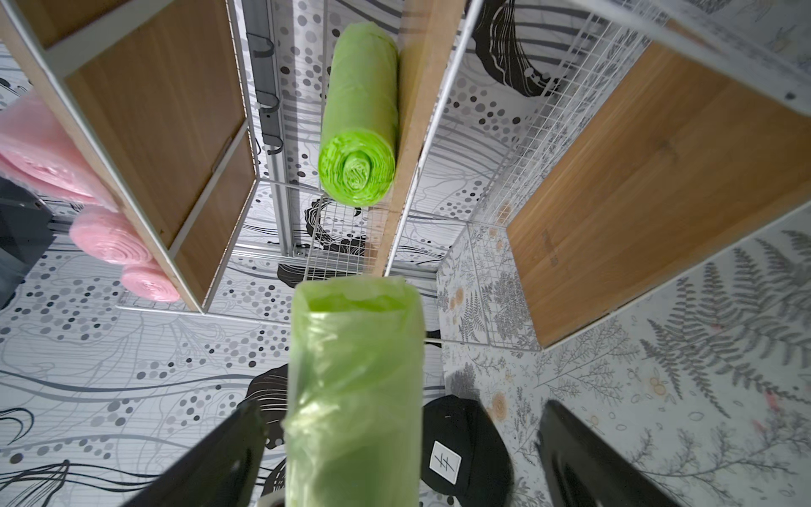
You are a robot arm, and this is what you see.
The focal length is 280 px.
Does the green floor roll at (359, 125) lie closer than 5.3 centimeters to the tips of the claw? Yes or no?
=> no
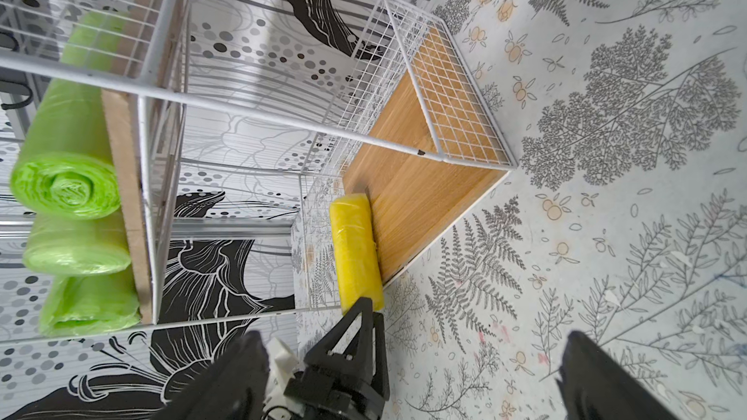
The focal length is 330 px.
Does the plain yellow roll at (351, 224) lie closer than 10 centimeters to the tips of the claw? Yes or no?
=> no
